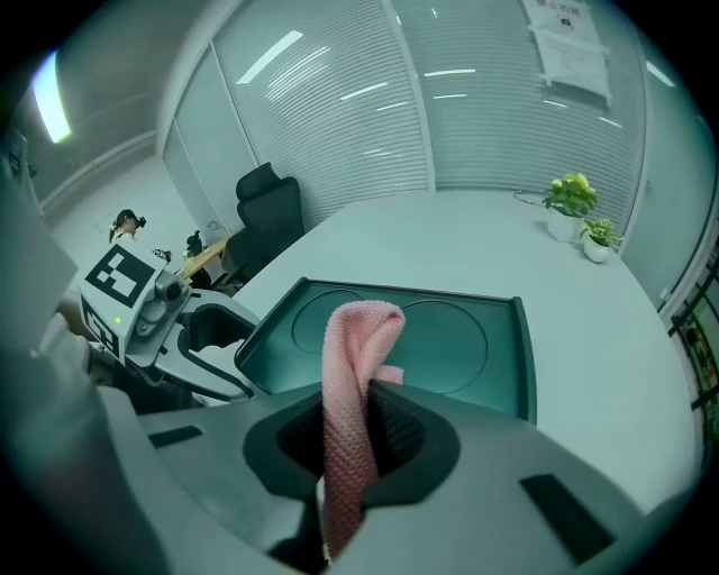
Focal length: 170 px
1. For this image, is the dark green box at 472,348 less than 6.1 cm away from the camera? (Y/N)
N
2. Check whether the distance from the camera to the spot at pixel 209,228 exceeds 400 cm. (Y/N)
N
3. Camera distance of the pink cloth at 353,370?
about 9 cm
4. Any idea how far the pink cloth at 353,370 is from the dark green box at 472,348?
about 8 cm
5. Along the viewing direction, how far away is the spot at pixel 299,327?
about 17 cm
